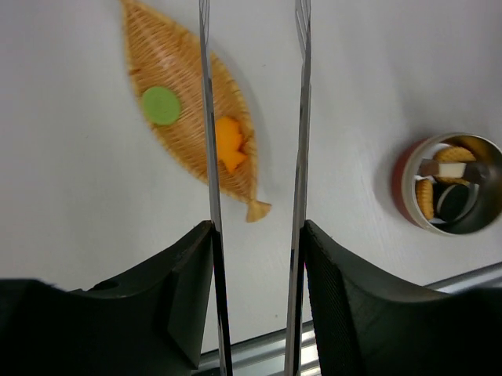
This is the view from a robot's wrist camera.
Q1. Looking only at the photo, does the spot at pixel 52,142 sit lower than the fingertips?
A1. no

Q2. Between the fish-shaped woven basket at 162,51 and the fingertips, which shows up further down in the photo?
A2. the fingertips

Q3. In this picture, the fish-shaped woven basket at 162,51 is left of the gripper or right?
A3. left

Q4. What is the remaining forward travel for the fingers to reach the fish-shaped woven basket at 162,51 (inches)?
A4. 10.2

